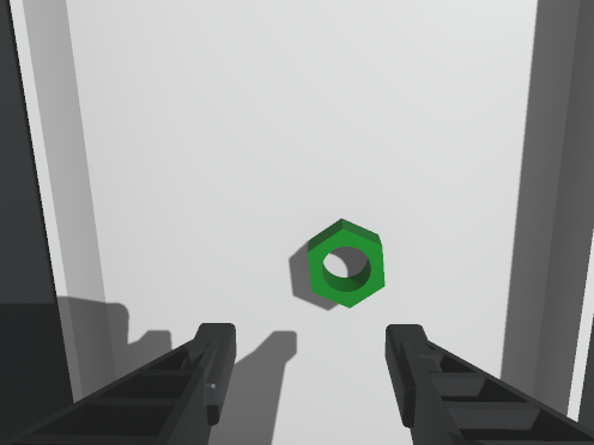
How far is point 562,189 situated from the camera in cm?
17.7

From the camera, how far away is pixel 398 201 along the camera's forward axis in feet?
0.604

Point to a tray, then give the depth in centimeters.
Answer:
(298, 142), 18.0 centimeters

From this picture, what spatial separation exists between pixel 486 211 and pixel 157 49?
5.02 inches

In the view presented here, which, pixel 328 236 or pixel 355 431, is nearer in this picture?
pixel 328 236

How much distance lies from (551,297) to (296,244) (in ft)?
0.308

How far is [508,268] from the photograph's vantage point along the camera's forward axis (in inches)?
7.44

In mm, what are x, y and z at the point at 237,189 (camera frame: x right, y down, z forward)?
(-21, -12, 186)

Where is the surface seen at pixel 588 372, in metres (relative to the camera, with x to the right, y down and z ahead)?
(0.115, 0.059, 0.202)

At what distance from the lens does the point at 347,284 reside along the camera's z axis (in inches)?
7.35

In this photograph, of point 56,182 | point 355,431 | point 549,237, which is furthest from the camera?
point 355,431

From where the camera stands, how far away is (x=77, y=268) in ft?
0.584

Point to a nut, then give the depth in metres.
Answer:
[356,282], 0.185 metres

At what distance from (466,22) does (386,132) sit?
0.141 ft

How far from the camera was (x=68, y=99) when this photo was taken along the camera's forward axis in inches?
6.80

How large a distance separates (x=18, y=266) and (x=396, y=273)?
0.482 ft

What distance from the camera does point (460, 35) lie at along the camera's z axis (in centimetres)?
16.8

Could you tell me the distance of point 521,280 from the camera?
190 millimetres

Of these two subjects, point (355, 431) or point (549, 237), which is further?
point (355, 431)
